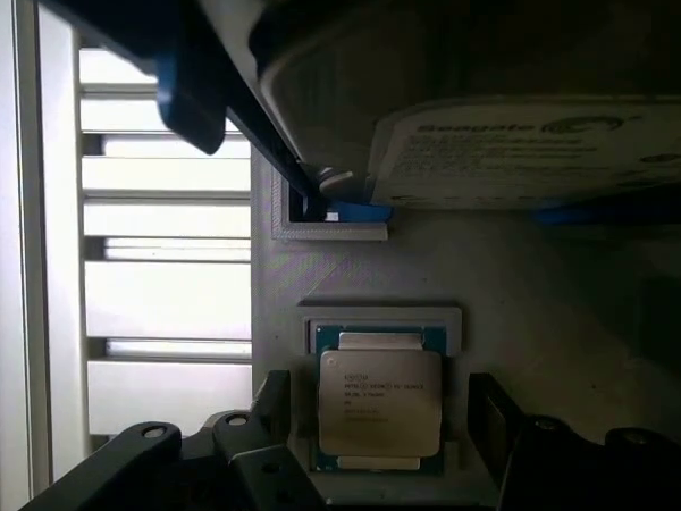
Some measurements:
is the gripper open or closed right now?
it's open, with a gap between the two fingers.

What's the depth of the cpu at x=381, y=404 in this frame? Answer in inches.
6.0 inches.

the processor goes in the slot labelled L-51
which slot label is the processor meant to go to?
it's meant to go in slot L-51.

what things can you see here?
a cpu, a seagate hard drive, grey holders, black gripper fingers, white slats

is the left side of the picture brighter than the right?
yes, much brighter

